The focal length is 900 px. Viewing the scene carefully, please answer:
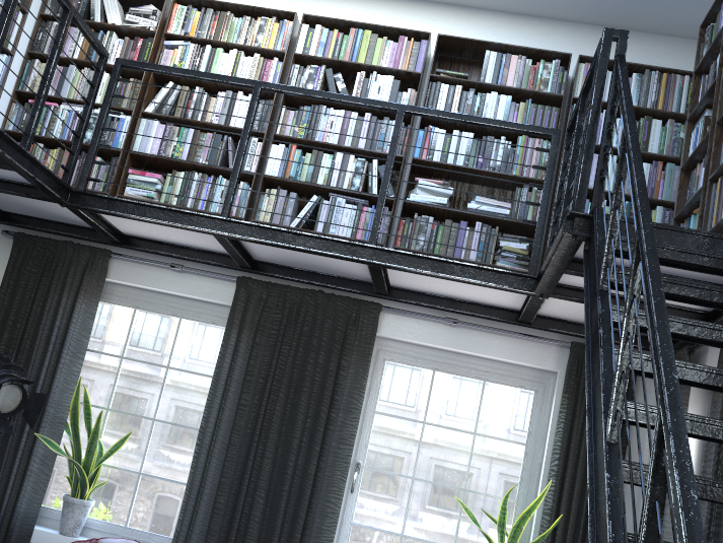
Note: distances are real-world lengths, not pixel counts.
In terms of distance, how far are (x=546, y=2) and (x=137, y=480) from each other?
13.3ft

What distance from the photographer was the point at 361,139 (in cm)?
565

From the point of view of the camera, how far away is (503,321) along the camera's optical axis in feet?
18.2

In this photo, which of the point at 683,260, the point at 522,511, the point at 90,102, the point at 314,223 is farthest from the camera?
the point at 314,223

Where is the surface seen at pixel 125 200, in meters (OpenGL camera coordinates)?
(-1.31, 0.39, -4.95)

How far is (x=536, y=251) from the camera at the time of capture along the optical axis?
4727 mm

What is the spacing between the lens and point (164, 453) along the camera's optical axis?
18.7 feet

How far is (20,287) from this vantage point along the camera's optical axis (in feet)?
18.9

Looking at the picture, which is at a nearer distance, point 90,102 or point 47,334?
point 90,102

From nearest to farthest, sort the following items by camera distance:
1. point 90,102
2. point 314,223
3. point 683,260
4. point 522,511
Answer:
point 683,260 < point 90,102 < point 522,511 < point 314,223

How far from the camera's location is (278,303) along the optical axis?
5.63 meters

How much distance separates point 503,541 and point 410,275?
5.41 ft

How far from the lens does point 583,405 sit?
17.5ft

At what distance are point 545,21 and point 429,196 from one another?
5.07ft

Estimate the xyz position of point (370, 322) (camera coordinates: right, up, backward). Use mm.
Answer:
(55, -312, -5557)

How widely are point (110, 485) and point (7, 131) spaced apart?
2.40m

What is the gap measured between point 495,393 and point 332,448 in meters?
1.08

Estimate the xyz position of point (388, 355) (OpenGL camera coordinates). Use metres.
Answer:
(0.17, -0.53, -5.71)

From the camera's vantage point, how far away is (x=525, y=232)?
18.4 feet

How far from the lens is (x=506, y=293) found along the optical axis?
203 inches

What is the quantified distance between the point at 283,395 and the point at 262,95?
195 centimetres

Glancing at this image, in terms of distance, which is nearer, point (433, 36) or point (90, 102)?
point (90, 102)

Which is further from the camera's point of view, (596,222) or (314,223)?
(314,223)
